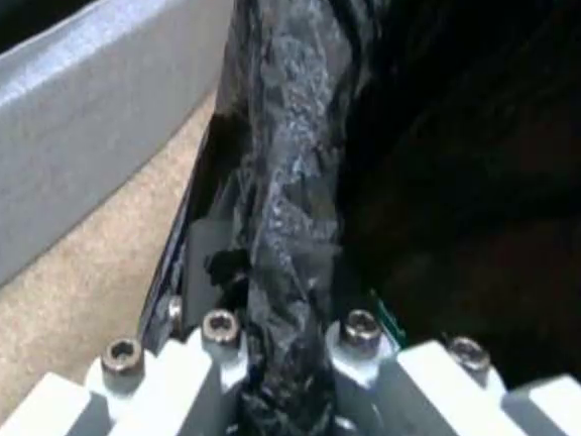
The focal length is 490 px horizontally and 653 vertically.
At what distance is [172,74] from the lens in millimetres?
605

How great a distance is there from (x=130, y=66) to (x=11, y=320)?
243 millimetres

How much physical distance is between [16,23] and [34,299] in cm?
21.9

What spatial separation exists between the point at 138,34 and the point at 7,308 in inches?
10.42

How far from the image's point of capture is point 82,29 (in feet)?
1.562

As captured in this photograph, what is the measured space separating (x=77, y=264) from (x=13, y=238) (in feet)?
0.248

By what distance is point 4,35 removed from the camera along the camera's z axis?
1.393ft

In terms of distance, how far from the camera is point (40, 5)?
1.464ft

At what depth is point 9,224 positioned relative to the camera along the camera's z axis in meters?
0.471

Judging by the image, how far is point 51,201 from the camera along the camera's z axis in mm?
506

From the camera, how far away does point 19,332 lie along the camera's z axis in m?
0.478

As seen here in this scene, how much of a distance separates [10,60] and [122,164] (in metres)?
0.178

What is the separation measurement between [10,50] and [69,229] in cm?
17.5

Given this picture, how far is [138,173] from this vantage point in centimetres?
62.2

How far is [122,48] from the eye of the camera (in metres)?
0.506

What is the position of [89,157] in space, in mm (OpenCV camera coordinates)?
(-227, -51, 528)

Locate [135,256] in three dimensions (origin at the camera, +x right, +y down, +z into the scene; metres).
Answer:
(-0.182, 0.034, 0.559)

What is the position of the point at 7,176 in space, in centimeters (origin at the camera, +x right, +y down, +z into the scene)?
(-27.6, -3.1, 44.3)
